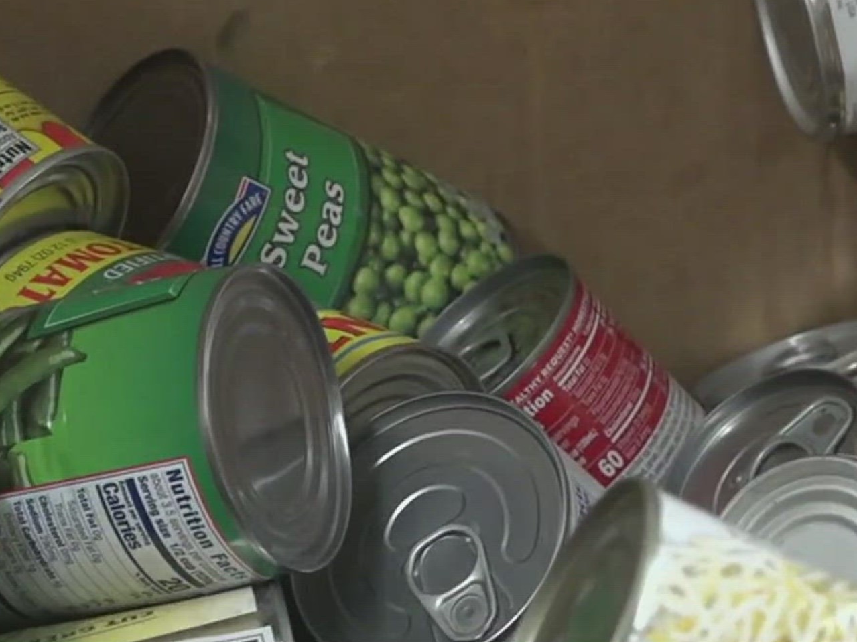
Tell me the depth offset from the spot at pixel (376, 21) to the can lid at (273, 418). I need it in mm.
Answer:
about -161 millimeters
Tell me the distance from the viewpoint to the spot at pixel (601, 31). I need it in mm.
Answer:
about 716 millimeters
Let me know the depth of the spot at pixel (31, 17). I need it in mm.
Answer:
about 699 millimeters
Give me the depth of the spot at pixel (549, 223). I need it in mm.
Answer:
about 737 millimeters
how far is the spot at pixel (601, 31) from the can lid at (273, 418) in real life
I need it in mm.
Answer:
about 224 millimeters
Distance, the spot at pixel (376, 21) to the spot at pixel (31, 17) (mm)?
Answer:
about 102 millimeters
